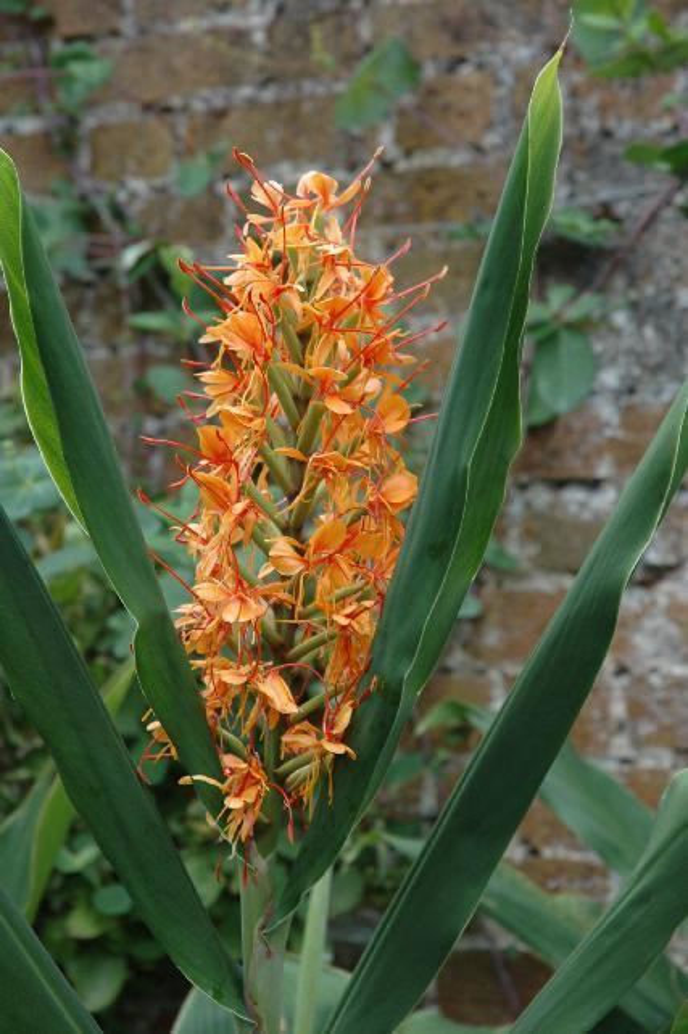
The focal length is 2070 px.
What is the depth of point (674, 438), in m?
0.833
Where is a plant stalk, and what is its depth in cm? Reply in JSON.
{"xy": [313, 955], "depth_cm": 96.3}
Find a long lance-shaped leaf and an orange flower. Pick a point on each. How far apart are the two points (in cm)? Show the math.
Long lance-shaped leaf: at (450, 492), depth ≈ 84.6 cm
Orange flower: at (294, 490), depth ≈ 86.9 cm
Offset in the image plane ≈ 6.4 cm
Depth offset = 86.9 - 84.6 = 2.3 cm
Straight-line distance = √(offset in the image plane² + depth offset²) = √(6.4² + 2.3²) = 6.8 cm
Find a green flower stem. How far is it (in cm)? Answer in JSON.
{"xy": [261, 949], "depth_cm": 86.6}
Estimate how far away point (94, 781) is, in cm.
83.2
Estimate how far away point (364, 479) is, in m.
0.866
